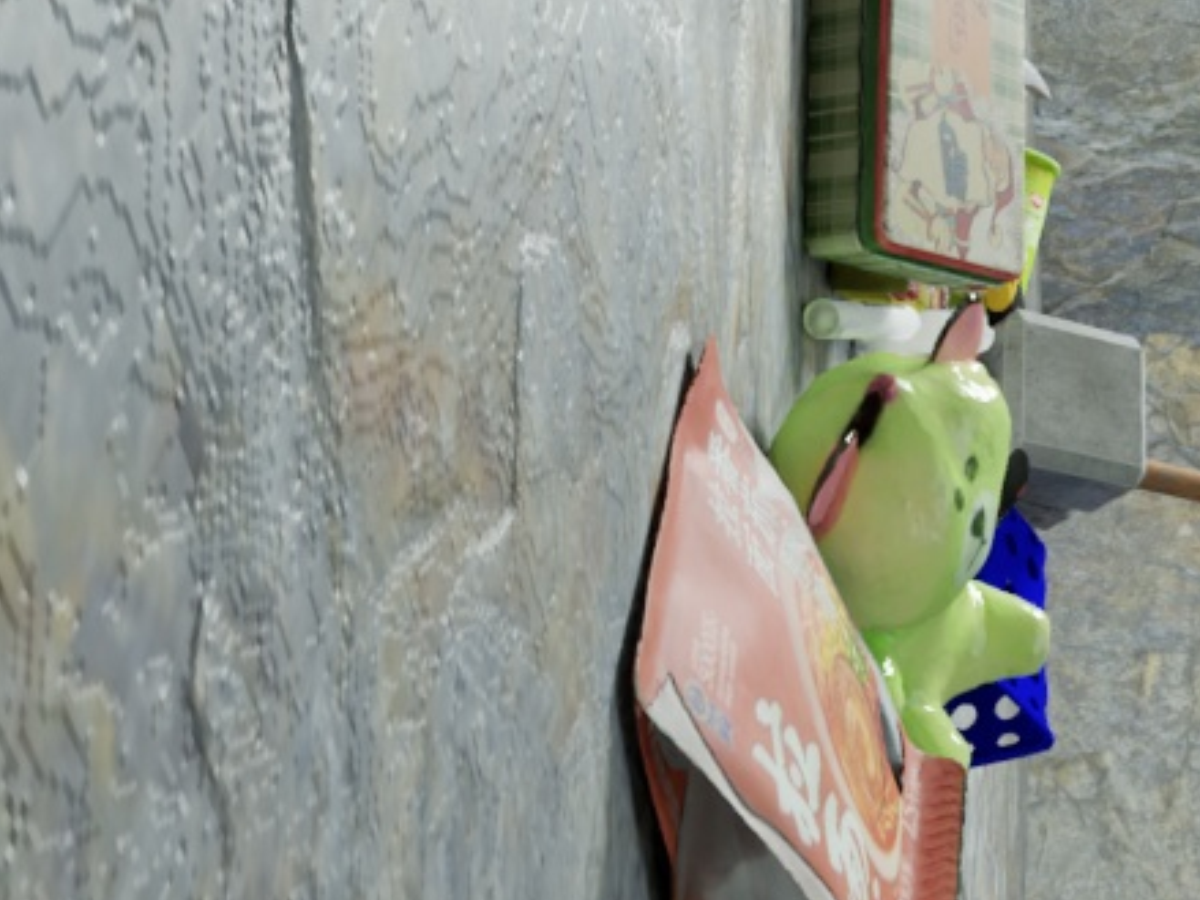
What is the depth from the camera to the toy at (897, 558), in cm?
98.3
